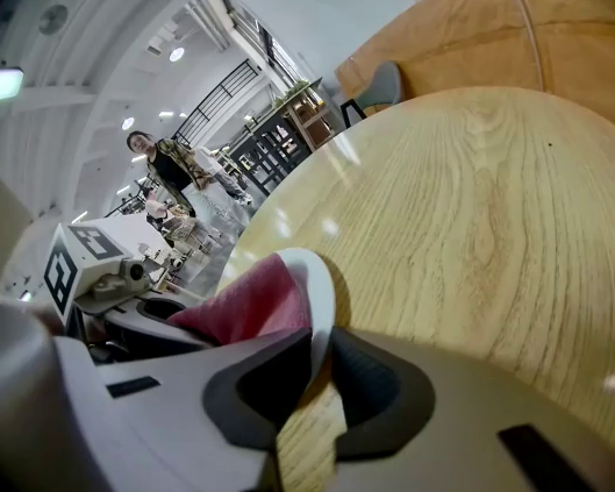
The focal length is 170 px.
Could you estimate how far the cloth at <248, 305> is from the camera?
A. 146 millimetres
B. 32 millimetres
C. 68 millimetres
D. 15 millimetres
A

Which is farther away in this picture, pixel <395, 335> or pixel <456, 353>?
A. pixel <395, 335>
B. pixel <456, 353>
A

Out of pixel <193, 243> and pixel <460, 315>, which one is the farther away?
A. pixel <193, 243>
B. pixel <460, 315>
A

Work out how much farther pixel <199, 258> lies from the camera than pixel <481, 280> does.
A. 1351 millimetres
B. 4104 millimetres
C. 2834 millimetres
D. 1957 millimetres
C

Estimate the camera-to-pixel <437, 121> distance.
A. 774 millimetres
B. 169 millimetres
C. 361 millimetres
B

